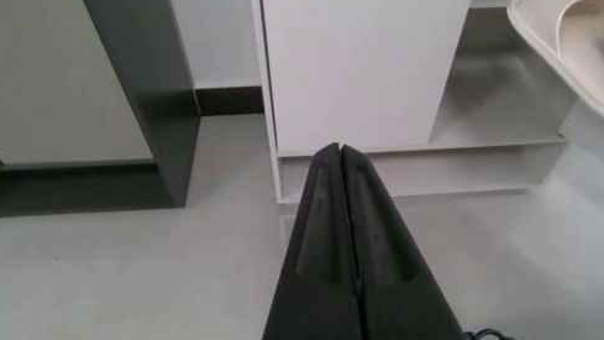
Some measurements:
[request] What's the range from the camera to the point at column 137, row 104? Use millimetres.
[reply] approximately 534 millimetres
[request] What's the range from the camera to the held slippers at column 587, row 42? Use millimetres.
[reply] approximately 410 millimetres
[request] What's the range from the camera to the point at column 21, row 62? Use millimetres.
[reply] approximately 474 millimetres
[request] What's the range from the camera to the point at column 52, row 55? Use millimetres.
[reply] approximately 469 millimetres
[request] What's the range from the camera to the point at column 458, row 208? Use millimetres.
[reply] approximately 707 millimetres
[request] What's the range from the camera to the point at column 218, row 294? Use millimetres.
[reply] approximately 606 millimetres
